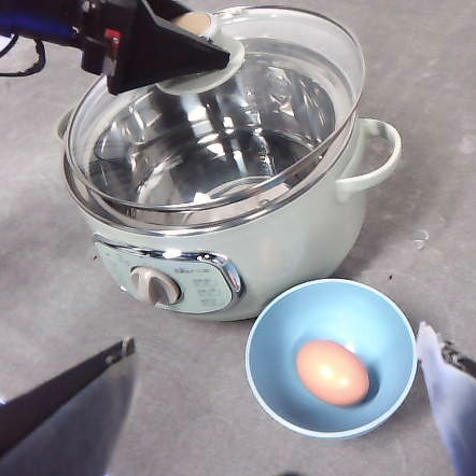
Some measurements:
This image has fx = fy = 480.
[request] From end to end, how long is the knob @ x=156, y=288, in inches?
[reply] 1.5 in.
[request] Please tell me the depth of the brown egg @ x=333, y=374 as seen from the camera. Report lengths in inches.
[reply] 13.8 in.
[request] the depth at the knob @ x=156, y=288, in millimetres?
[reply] 355 mm.
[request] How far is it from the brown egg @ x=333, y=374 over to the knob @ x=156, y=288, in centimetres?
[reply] 14.3 cm.
